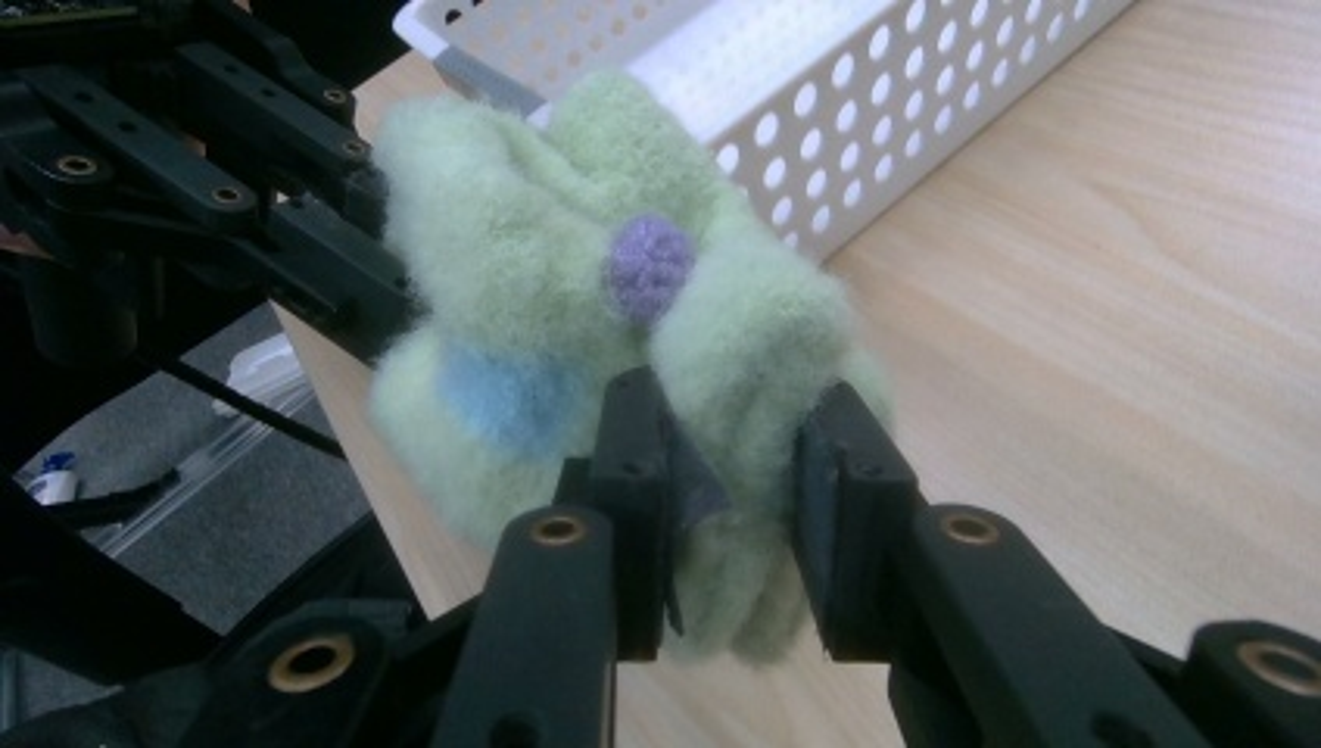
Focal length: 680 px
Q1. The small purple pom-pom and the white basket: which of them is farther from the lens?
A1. the white basket

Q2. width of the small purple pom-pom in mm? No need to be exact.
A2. 11 millimeters

